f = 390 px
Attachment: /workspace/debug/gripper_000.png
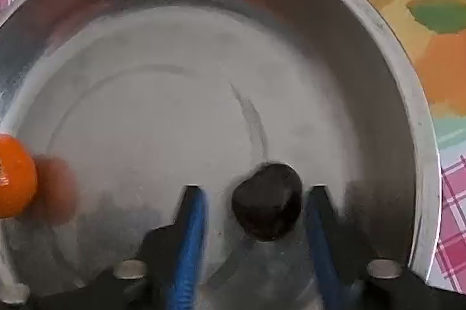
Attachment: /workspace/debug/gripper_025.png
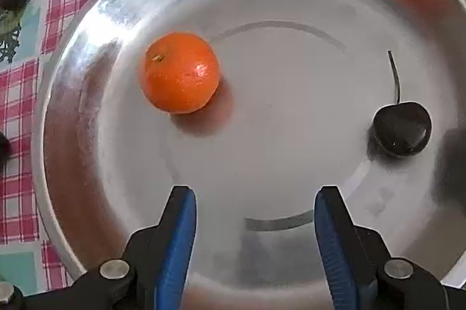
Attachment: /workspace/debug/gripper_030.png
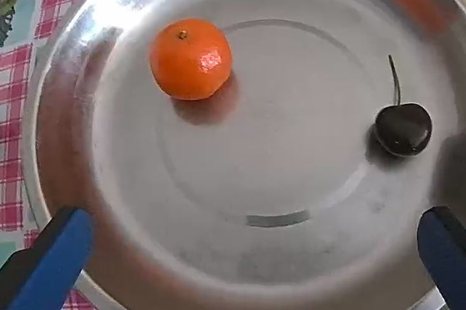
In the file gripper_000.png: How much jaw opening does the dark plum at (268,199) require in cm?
Approximately 2.7 centimetres.
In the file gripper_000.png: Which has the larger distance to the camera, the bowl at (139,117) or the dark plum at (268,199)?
Probably the bowl.
